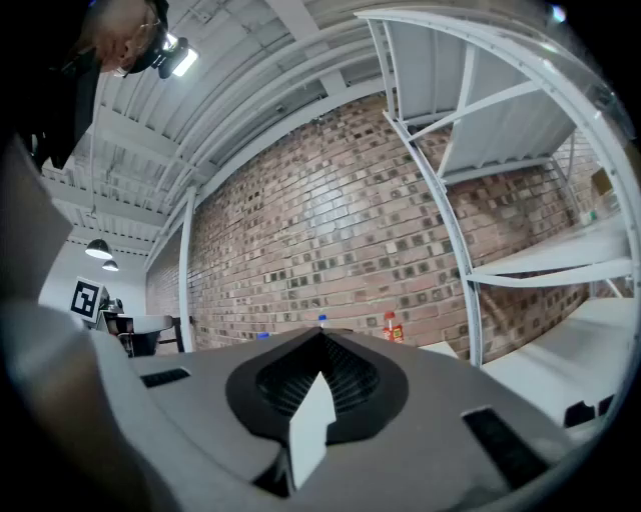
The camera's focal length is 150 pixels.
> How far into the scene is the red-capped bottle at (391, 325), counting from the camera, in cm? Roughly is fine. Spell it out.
forty-three centimetres
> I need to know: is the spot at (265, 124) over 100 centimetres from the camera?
yes
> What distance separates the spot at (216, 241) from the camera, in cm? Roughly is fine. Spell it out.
one hundred twenty-eight centimetres
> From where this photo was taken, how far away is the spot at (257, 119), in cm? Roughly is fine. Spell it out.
one hundred thirty-six centimetres
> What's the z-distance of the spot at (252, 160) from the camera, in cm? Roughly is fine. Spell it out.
one hundred twenty-four centimetres
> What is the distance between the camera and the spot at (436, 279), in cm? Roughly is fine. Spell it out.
fifty-four centimetres
